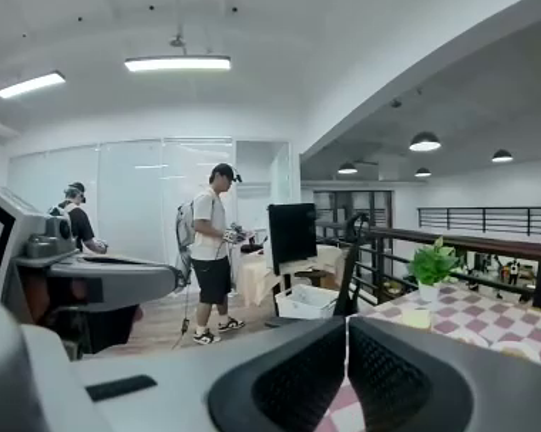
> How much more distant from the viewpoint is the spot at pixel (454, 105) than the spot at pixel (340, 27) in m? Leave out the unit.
1.08
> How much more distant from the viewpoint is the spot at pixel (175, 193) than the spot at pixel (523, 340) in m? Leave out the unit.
3.31
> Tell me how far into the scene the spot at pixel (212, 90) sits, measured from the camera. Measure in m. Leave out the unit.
3.33
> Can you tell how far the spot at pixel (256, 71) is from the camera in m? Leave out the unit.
3.35
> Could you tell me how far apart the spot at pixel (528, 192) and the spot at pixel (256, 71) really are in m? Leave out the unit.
6.77
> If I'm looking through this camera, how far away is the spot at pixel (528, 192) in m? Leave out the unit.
2.76
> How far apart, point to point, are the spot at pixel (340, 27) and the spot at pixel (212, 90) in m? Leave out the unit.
2.15
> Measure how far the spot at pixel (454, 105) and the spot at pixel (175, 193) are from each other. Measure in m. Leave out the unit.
5.63
